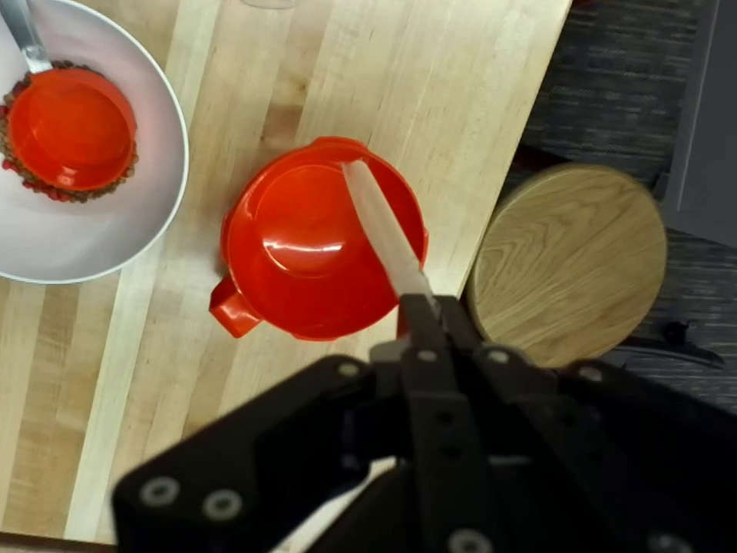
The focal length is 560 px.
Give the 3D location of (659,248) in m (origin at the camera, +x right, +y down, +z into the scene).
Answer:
(0.454, -0.044, 0.913)

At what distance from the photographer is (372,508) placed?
0.086 metres

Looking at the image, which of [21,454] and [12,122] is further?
[21,454]

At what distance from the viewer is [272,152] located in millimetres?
439

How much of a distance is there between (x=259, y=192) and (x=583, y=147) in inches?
52.31

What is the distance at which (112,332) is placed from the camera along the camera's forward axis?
0.452m

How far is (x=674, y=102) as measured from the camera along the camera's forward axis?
1.568 meters

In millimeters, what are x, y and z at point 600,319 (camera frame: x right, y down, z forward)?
(373, 70, 933)

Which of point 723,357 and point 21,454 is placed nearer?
point 21,454

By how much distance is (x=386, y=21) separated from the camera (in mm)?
428

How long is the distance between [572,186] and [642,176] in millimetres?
894

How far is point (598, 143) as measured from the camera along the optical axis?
60.75 inches

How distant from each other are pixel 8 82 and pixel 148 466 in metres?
0.380

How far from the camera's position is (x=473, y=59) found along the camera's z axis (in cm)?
45.1

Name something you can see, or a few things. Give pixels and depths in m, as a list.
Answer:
- stool (566,264): 0.884 m

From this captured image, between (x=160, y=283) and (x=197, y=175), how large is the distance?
3.68 inches

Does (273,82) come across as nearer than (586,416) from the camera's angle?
No

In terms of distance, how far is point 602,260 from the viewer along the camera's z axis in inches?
35.30
